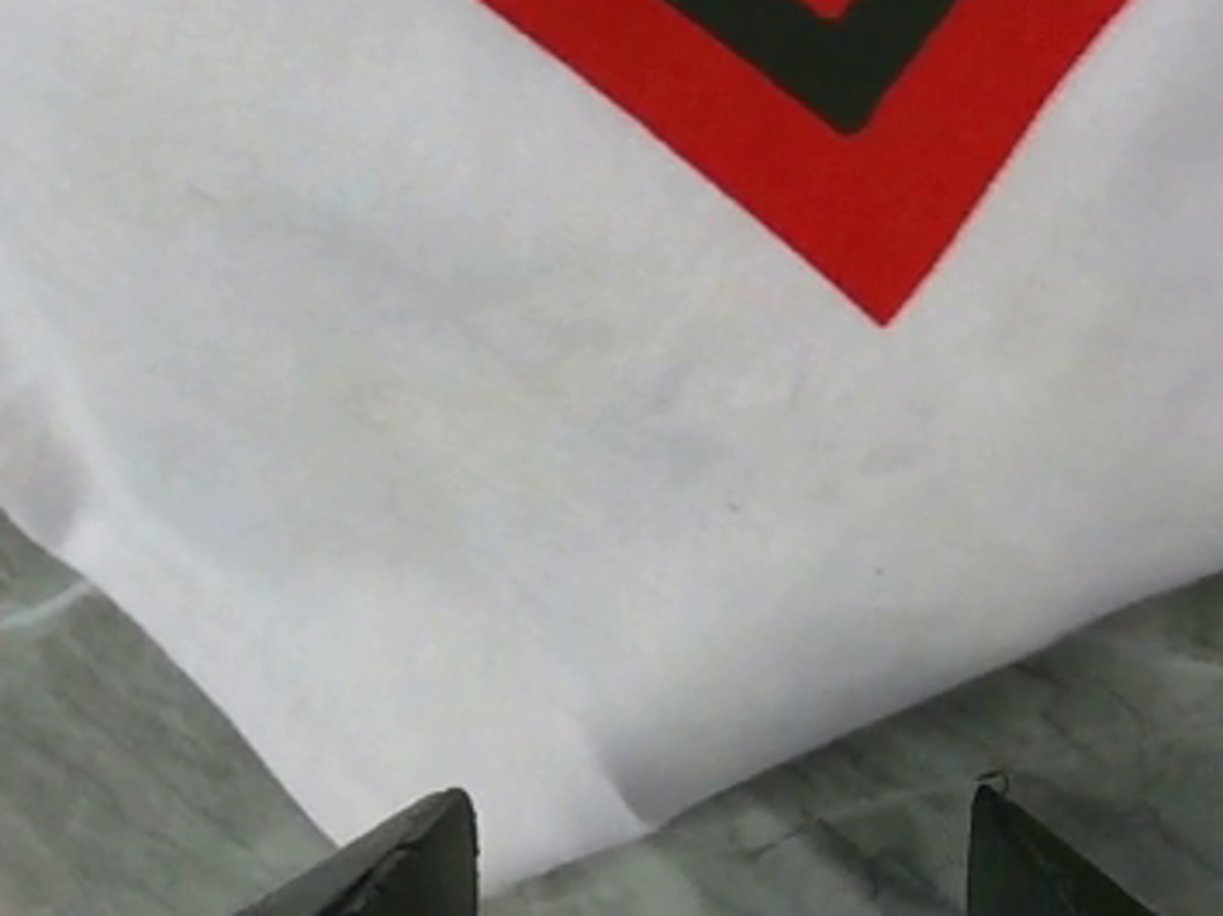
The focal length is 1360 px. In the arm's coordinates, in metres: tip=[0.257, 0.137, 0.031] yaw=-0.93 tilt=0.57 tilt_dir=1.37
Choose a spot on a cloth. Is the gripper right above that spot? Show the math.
Cloth: pixel (578, 392)
Spot straight below the gripper: (740, 797)
Gap right in the image ~ -0.010 m
Gap up in the image ~ 0.049 m
Image right, in the arm's axes = (cos(yaw), sin(yaw)) = (cos(-0.93), sin(-0.93)) = (0.598, -0.802)
Image up, in the arm's axes = (-sin(yaw), cos(yaw)) = (0.802, 0.598)
Move = gap right * image right + gap up * image up = -0.010 * (0.598, -0.802) + 0.049 * (0.802, 0.598) = (0.033, 0.037) m
New position = tip + move = (0.257, 0.137) + (0.033, 0.037) = (0.290, 0.174) m
Length of the move = sqrt(0.033**2 + 0.037**2) = 0.050 m
Lined up (within 0.02 m)? 0.050 >= 0.02, so no
